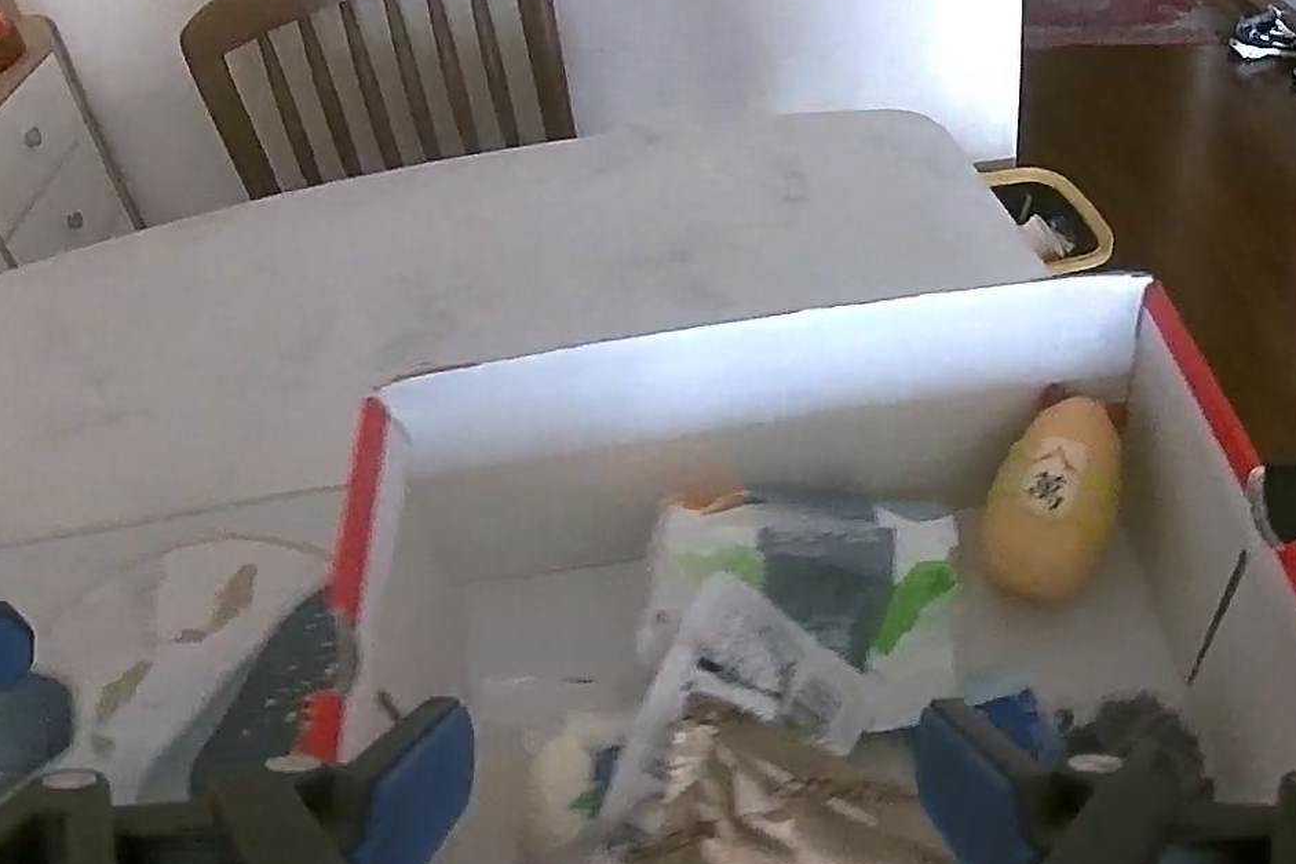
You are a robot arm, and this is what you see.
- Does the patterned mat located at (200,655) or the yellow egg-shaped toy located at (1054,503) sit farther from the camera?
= patterned mat
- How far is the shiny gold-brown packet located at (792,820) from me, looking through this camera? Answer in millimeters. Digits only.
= 272
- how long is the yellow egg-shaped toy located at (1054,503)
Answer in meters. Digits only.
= 0.078
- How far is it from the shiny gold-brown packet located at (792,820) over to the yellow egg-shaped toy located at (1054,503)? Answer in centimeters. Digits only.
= 14.6
